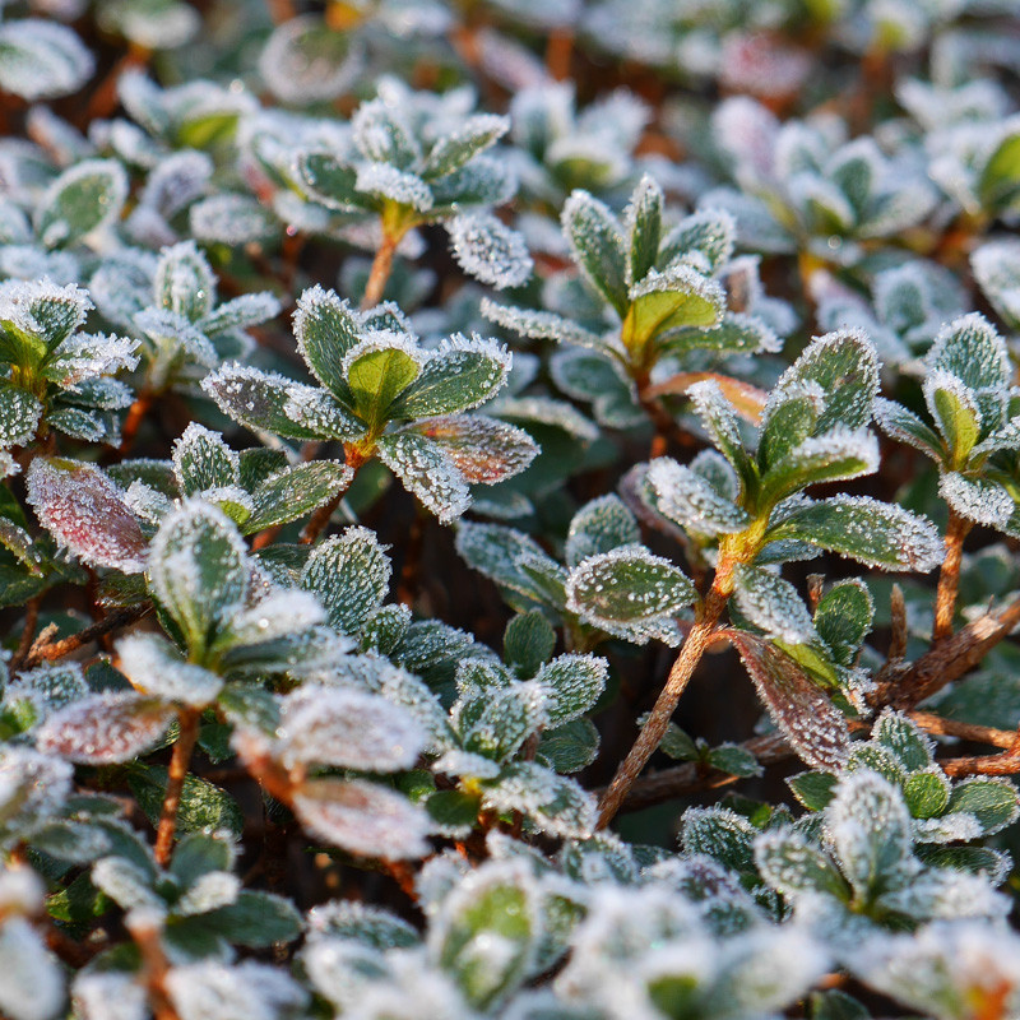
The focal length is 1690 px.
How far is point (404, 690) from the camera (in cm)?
22.7
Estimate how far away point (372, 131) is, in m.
0.28
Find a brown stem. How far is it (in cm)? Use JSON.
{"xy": [666, 700], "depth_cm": 24.3}
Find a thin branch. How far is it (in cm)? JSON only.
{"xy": [176, 783], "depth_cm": 22.4}
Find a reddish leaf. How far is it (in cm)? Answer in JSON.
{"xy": [794, 703], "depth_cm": 23.7}
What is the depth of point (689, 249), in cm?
27.8
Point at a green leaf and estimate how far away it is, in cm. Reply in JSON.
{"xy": [866, 533], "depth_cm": 23.3}
